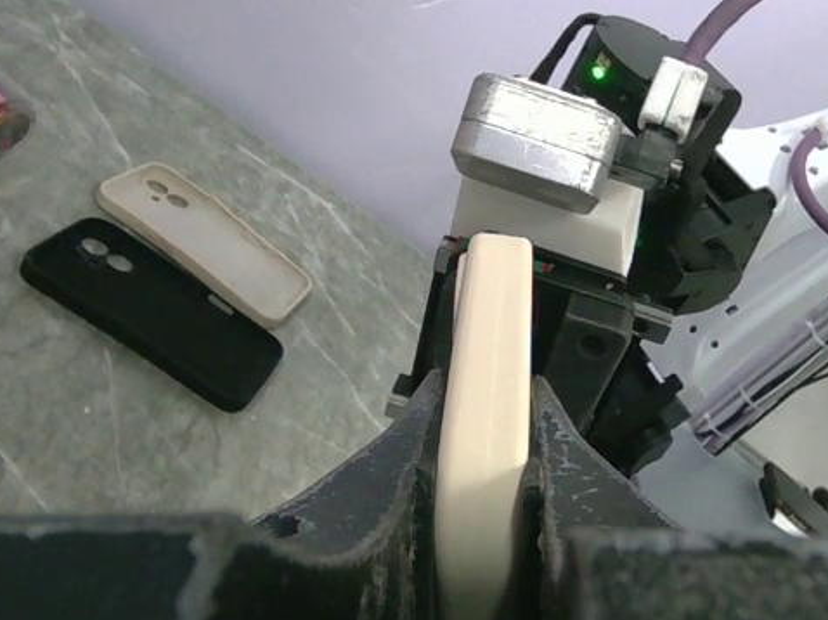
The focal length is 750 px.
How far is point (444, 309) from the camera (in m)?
0.235
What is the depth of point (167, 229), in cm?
52.9
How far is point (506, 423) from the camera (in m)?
0.101
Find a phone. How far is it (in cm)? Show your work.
Location: (92, 265)
Endpoints: (48, 239), (265, 382)
Size in the image = √((265 - 48)² + (382 - 239)²) = 260 px
Actual size ≈ 15.4 cm
Depth = focal length × actual size / size in the image = 750 × 15.4 / 260 = 44.4 cm
